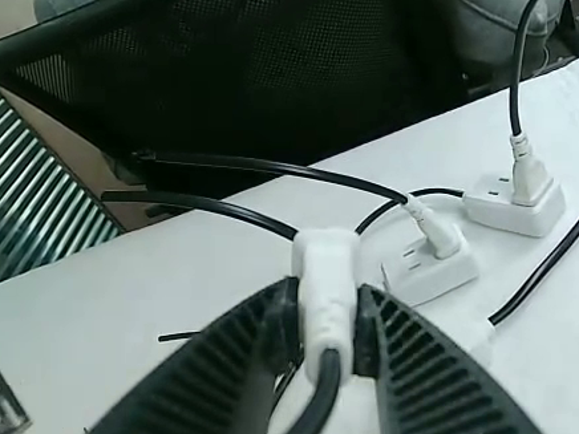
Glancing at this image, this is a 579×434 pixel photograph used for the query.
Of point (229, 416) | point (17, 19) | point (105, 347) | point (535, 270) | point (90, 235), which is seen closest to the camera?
point (229, 416)

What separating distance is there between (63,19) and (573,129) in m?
0.450

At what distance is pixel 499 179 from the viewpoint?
1.113 ft

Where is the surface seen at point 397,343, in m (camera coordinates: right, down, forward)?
(0.020, 0.024, 0.113)

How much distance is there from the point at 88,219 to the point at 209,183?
1.658 feet

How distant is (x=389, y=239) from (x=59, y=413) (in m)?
0.247

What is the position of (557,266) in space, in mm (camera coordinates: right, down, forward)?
(136, 25, 300)

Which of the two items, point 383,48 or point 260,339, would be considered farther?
point 383,48

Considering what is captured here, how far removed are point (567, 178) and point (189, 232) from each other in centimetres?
30.1

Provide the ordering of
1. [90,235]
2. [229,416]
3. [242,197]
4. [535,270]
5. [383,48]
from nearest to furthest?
[229,416] < [535,270] < [242,197] < [383,48] < [90,235]

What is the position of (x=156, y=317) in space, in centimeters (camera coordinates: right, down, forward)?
(-9.5, 7.2, 44.3)

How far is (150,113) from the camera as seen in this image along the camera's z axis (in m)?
0.651

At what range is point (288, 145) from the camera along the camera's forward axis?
26.42 inches

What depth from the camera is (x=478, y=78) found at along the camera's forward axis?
650mm

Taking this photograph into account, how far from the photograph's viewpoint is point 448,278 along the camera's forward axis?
31.5 cm

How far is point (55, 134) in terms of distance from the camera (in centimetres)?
104.4

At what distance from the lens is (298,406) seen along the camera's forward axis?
316 millimetres

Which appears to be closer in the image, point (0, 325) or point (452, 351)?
point (452, 351)

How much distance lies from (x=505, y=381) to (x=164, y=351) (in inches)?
8.98

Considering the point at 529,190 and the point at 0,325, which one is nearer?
the point at 529,190

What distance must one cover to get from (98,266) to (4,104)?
66.0cm

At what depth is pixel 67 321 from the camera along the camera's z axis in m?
0.500

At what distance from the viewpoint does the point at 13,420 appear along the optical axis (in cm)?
42.4
